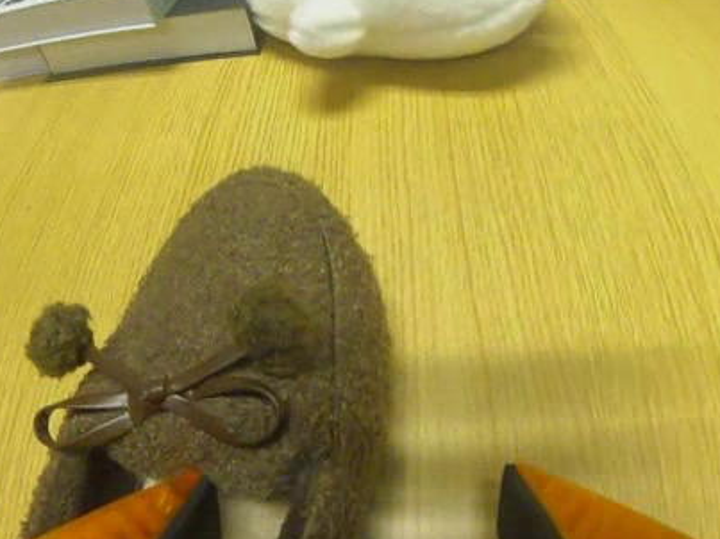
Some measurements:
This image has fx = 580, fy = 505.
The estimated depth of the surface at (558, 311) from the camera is 20.3 centimeters.
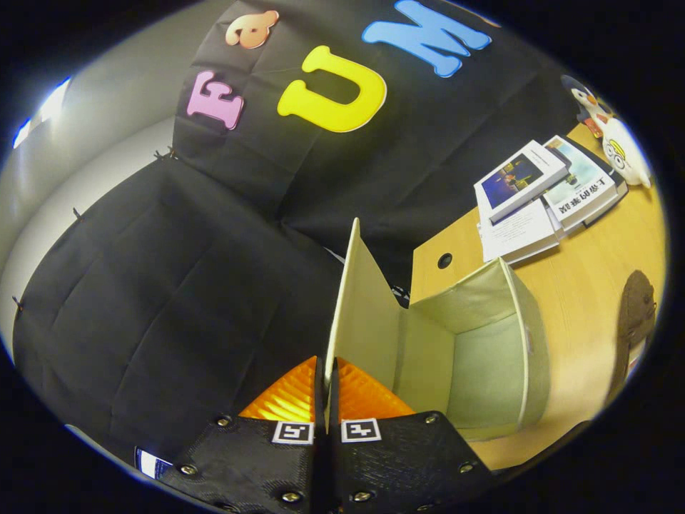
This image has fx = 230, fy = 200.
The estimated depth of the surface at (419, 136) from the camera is 57.8 centimeters.
